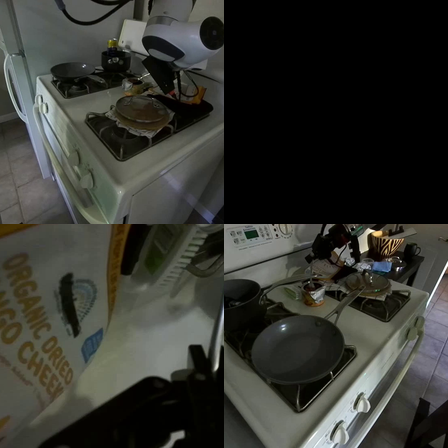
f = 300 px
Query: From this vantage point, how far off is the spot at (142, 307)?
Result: 35.6 cm.
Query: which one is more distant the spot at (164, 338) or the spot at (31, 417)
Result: The spot at (164, 338).
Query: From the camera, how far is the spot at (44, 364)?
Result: 15.9 cm.
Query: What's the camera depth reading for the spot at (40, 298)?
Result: 13.5 cm.
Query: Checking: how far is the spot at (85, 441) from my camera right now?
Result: 9.0 cm.
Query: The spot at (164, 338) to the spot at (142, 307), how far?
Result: 5.3 cm.
